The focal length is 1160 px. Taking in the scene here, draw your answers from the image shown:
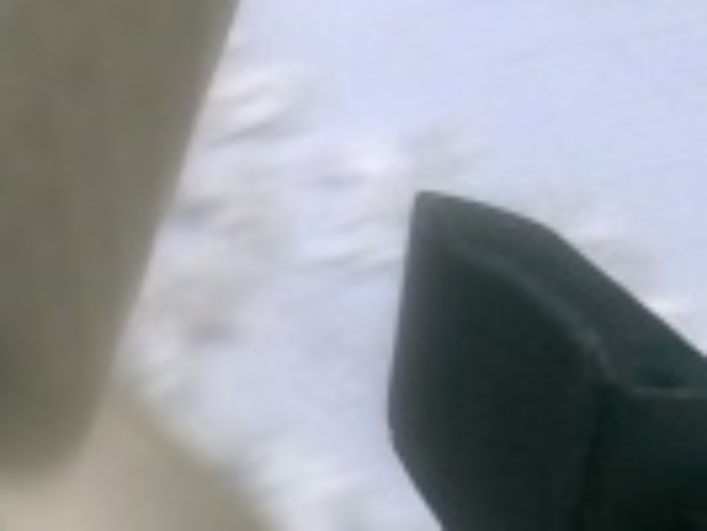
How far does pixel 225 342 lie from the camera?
0.959ft

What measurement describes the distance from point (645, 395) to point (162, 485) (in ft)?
0.115

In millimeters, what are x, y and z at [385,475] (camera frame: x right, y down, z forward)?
(6, 50, 285)

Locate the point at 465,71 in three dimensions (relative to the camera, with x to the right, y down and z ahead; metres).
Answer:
(0.035, -0.066, 0.413)

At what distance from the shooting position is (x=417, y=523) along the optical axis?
279mm

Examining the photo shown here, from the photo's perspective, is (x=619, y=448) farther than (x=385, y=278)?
No

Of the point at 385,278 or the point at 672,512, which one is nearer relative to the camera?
the point at 672,512

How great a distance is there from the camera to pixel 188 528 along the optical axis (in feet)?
0.286

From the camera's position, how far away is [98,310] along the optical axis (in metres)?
0.084

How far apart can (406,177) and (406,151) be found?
0.013m

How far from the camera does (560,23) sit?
0.457 m

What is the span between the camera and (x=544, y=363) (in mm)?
86

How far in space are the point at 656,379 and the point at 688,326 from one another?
0.951 feet

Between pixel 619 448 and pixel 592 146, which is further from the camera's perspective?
pixel 592 146

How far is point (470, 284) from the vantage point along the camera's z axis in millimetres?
95

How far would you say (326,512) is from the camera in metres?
0.271

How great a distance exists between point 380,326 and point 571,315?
231mm

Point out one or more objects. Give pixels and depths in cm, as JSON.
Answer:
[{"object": "upright handle", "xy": [124, 13], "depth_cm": 7.1}]
